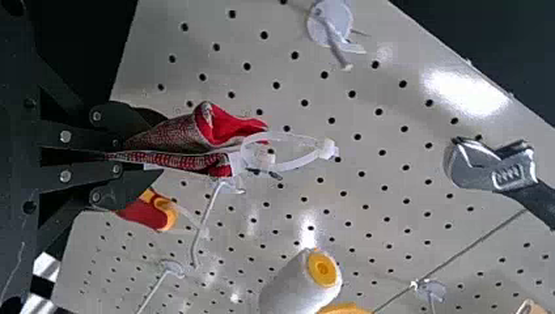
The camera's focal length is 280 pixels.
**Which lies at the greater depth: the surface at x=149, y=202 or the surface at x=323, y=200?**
That's the surface at x=323, y=200.

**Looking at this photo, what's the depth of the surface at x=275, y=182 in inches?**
11.4 inches.

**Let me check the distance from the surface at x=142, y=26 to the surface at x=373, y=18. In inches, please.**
7.2 inches

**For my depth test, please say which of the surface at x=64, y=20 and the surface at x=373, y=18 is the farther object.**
The surface at x=64, y=20 is the more distant one.

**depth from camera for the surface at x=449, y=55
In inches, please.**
8.5 inches, roughly.

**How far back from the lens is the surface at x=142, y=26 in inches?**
Somewhere near 9.1 inches.

